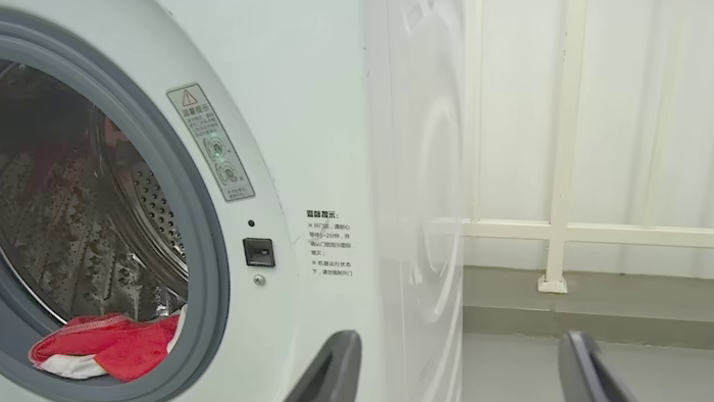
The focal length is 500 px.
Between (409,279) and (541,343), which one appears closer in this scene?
(409,279)

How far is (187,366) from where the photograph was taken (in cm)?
42.1

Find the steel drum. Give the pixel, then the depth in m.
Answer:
[50,211], 0.695 m

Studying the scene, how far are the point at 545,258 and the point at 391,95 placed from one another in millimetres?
948

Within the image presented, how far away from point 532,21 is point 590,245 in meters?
0.52

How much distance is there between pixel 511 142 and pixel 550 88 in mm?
135

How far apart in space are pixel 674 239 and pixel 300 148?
96.8cm

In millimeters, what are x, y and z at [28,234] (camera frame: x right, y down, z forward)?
(-385, 42, 647)

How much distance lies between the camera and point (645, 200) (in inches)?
39.88

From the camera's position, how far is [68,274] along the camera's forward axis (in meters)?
0.69

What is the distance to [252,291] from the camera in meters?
0.38

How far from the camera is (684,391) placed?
0.80 m

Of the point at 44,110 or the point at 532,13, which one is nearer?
the point at 44,110

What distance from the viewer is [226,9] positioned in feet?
1.02

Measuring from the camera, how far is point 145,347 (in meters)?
0.49

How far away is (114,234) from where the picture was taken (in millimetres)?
783

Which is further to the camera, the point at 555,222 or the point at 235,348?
the point at 555,222

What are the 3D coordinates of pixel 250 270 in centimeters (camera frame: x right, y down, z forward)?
(-7.7, 5.2, 37.8)
